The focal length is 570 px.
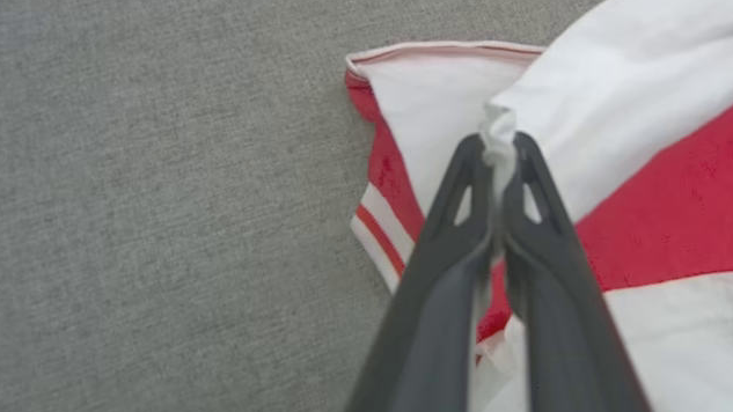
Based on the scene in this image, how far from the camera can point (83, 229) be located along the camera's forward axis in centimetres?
19.8

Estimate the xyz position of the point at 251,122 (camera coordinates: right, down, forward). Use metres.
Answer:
(-0.039, -0.029, 0.203)

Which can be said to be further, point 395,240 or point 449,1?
point 449,1

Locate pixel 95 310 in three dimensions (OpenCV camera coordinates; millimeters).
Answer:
(-80, 30, 194)

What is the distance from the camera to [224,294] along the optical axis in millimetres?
194

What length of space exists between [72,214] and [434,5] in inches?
5.56

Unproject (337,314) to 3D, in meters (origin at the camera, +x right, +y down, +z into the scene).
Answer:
(-0.008, 0.033, 0.192)

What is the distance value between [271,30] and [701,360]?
0.189 metres

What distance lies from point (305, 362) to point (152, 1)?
138mm

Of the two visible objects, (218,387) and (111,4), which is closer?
(218,387)

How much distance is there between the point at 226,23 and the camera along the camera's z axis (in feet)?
0.688

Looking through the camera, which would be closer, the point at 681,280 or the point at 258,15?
the point at 681,280

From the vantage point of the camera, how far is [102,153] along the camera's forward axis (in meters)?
0.202

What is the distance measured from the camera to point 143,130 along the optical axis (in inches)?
8.01

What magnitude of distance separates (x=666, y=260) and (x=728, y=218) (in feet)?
0.103

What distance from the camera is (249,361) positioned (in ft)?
0.627

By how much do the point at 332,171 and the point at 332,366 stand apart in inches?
2.42

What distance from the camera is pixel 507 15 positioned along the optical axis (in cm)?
20.8

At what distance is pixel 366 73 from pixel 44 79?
4.27 inches

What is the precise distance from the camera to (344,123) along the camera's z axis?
0.202 metres

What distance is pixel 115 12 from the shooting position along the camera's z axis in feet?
0.695
